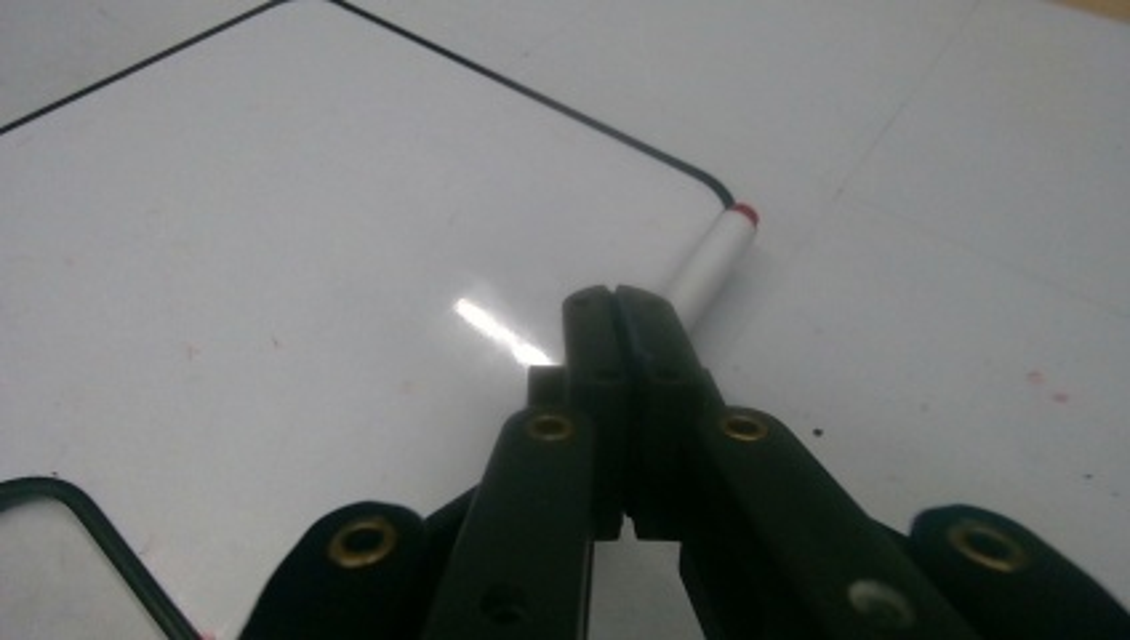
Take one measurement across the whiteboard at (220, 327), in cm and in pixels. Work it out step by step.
Actual size ≈ 15.8 cm
Edge pixels: (77, 484), (459, 67)
Size in the image = √((459 − 77)² + (484 − 67)²) = 566 px
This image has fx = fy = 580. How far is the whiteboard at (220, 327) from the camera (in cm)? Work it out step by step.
Distance from the camera = focal length × actual size ÷ size in the image = 580 × 15.8 ÷ 566 = 16.2 cm
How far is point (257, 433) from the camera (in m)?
0.123
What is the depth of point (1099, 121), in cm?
18.5
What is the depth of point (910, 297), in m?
0.147
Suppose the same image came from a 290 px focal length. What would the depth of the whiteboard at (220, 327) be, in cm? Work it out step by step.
Distance from the camera = focal length × actual size ÷ size in the image = 290 × 15.8 ÷ 566 = 8.1 cm
